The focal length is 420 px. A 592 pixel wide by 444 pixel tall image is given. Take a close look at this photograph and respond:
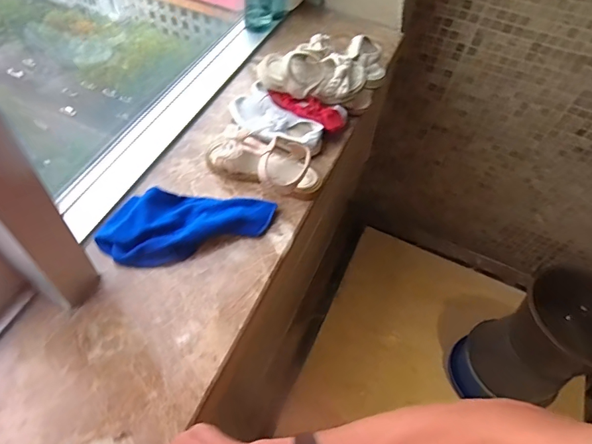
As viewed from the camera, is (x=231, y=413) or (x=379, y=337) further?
(x=379, y=337)

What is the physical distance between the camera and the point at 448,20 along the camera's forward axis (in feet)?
3.355

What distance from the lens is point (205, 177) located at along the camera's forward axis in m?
0.694

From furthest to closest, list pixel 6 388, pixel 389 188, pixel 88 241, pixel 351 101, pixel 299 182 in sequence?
1. pixel 389 188
2. pixel 351 101
3. pixel 299 182
4. pixel 88 241
5. pixel 6 388

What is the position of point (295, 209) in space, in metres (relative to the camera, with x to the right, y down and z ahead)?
(-0.002, -0.020, 0.677)

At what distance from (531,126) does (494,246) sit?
0.514 m

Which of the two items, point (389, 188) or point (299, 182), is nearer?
point (299, 182)

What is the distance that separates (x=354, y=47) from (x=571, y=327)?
910mm

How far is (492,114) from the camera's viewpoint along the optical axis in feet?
3.823

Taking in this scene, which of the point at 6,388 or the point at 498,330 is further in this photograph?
the point at 498,330

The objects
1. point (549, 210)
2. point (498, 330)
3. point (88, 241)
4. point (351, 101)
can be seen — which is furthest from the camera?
point (549, 210)

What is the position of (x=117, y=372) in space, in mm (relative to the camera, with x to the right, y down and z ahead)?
(-224, 188, 508)

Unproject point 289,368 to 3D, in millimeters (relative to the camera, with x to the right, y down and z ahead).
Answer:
(-23, 469, 1331)

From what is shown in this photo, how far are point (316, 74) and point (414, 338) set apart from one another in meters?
0.952

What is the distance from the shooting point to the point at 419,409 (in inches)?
13.83

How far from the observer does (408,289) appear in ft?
4.703

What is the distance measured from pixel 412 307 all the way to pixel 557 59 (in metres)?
0.804

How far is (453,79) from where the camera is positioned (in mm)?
1130

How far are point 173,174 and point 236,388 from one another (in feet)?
2.613

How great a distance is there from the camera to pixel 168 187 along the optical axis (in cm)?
67.2

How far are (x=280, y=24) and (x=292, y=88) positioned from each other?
0.971 ft

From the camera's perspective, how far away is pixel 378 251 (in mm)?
1480

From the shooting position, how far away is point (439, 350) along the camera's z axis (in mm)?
1354
